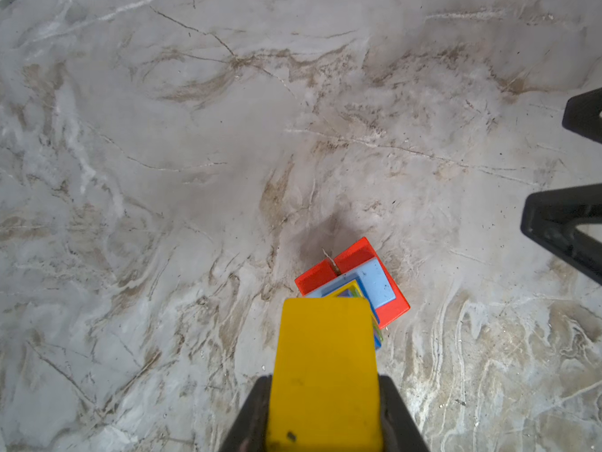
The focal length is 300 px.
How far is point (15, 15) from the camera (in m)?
0.320
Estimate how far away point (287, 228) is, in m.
0.280
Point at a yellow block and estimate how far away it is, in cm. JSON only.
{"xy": [323, 407], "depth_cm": 8.0}
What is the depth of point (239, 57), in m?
0.292
